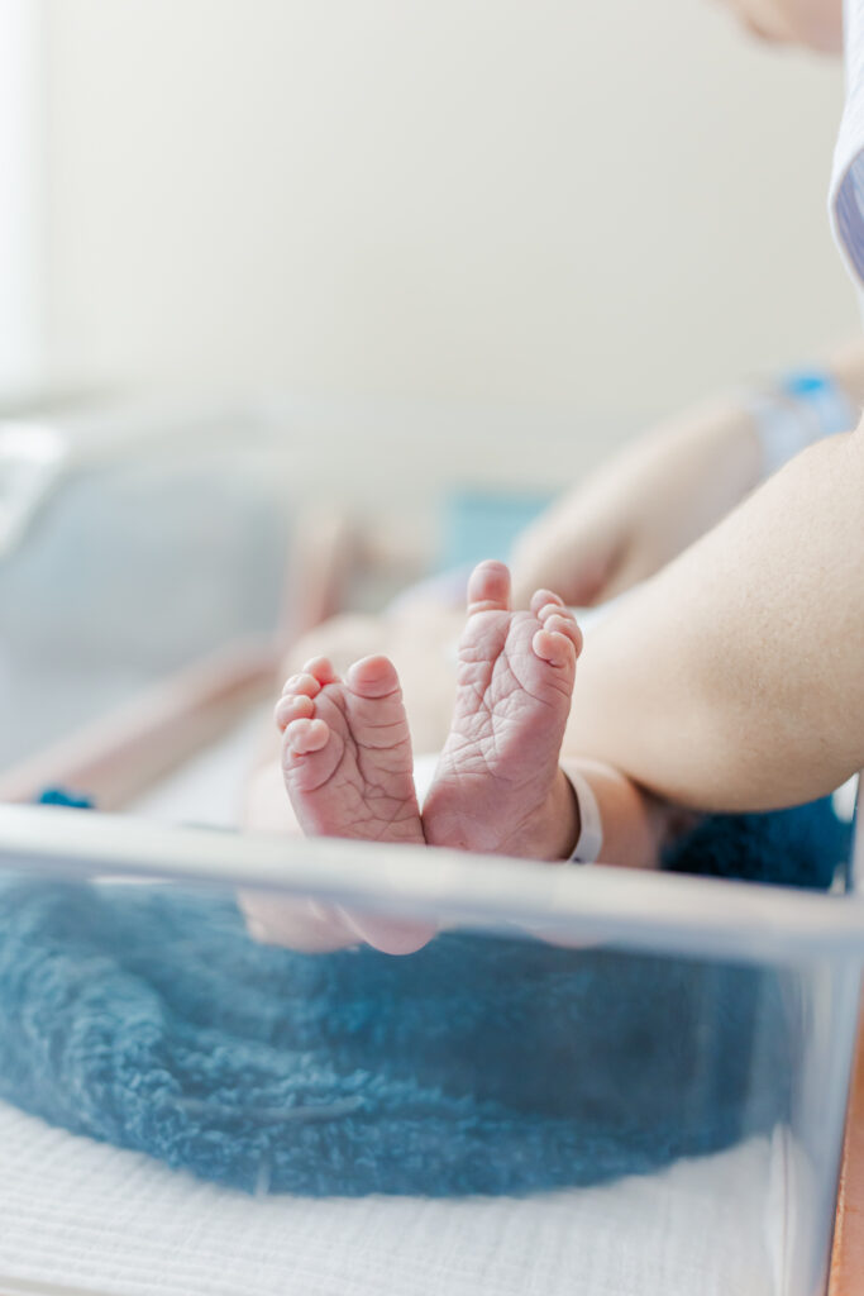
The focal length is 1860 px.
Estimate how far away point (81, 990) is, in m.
0.493
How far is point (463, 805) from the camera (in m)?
0.492
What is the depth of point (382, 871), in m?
0.403
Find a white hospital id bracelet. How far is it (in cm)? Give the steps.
Position in the image: (586, 820)
Edges: (577, 770), (591, 863)
Size in the image = √((591 - 577)² + (863 - 770)²) = 94 px
Physical size ≈ 2.6 cm
Depth = focal length · physical size / size in the image = 1860 · 2.6 / 94 = 51.4 cm
